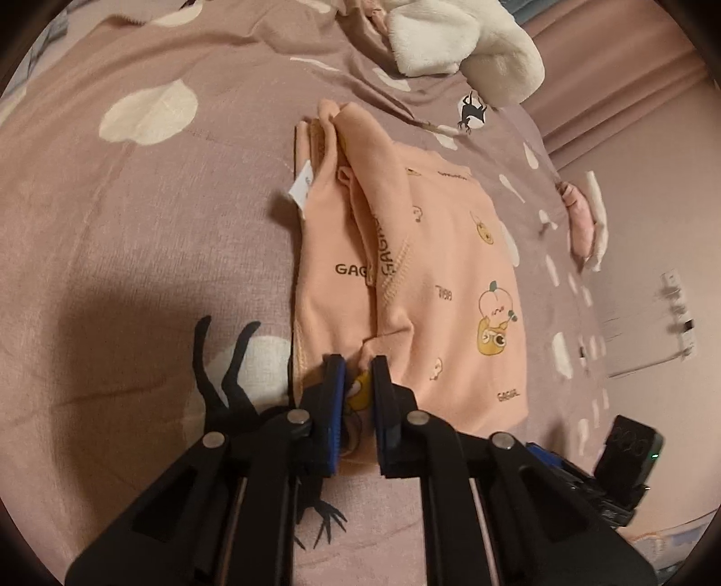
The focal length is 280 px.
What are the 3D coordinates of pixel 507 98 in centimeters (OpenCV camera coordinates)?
(29.1, -39.1, 38.9)

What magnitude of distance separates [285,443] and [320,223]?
0.101 metres

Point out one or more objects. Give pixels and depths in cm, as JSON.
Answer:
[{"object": "folded peach garment", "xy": [418, 280], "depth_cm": 13.0}]

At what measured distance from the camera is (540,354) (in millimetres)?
262

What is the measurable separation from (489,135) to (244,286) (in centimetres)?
51.6

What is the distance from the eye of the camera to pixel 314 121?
15.7 cm

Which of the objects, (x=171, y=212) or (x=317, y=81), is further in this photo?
(x=317, y=81)

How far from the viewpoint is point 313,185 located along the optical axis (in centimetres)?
13.6

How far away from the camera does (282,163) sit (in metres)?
0.142

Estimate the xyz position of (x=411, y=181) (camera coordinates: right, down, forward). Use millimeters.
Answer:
(29, -66, 151)

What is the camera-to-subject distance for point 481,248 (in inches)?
6.80

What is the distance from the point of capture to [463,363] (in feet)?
0.471

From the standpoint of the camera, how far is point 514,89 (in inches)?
13.89

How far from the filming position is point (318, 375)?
0.368 ft

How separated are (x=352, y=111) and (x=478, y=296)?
13.6cm

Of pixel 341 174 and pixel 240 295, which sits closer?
pixel 240 295

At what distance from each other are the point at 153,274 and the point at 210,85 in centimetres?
14.4
